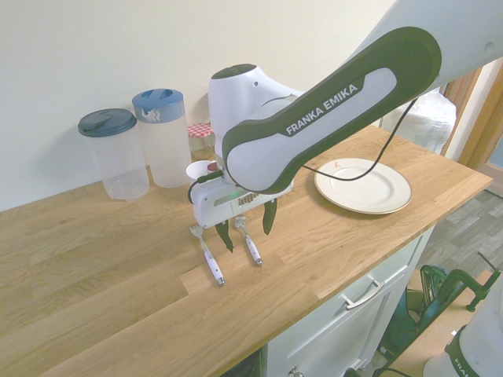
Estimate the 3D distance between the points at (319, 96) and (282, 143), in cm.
6.4
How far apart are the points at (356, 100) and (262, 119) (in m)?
0.113
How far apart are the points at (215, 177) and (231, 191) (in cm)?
3.8
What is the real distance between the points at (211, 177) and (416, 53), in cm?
34.2
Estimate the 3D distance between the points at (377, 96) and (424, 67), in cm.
4.2
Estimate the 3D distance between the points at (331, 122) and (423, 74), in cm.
8.7
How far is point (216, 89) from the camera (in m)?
0.437
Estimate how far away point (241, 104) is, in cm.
43.6
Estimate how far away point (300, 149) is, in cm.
33.5
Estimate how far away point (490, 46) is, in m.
0.264
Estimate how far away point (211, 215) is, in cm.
53.9
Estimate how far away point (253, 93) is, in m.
0.432
